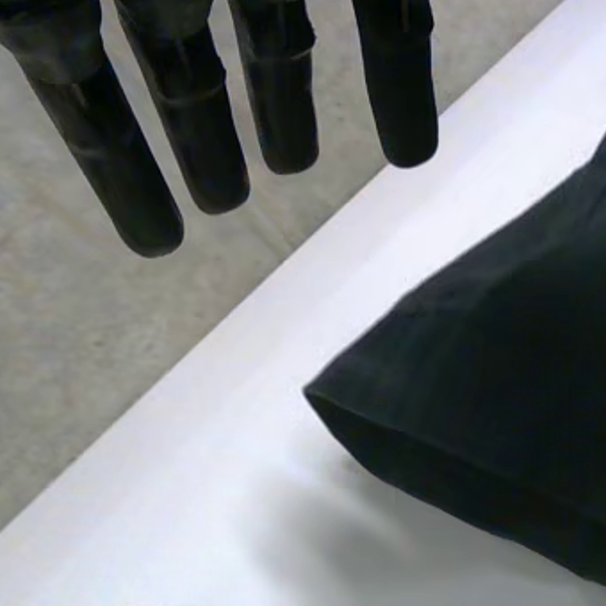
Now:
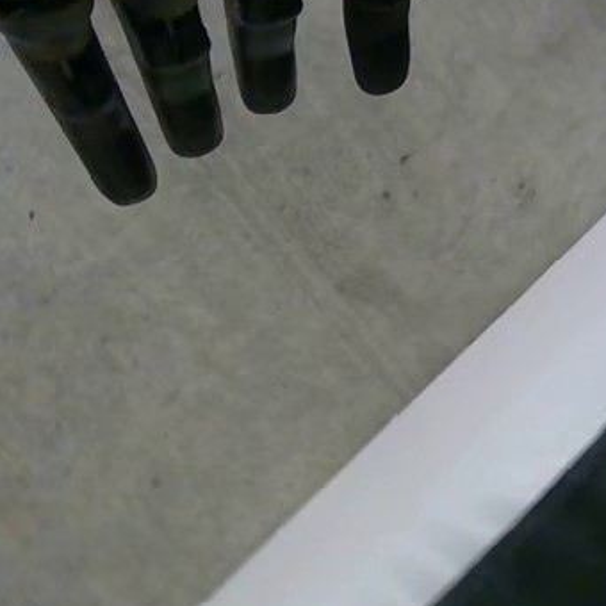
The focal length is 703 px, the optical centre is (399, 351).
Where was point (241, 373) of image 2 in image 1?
[88, 218]
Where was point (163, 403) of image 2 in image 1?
out of view
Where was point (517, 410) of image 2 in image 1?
[411, 234]
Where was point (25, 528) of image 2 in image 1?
out of view
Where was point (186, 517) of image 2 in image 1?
[27, 385]
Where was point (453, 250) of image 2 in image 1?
[331, 93]
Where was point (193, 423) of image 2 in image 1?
[31, 275]
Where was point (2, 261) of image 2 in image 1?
out of view
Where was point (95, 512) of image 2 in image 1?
out of view
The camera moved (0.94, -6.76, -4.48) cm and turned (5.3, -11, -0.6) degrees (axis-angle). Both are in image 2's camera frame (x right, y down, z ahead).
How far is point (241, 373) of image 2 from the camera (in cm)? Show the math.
Match in image 1: (88, 218)
Lens distortion: small
Without the rotation = (88, 218) rotated by (-5.3, 11, 0.6) degrees = (242, 288)
Shift in y = 288 − 373 = -85 px
Pixels from centre = 288 − 351 = -63 px
Depth = (focal length × move down − pixels from centre × move ahead) / shift = (703 × (-6.76) − (-63) × (-4.48)) / (-85) = (-4752.28 − 282.24) / (-85) = -5034.52 / (-85) = 59.2 cm
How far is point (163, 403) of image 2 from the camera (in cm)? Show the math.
Match in image 1: out of view, so can't triangulate
Estimated depth ≈ 56.6 cm
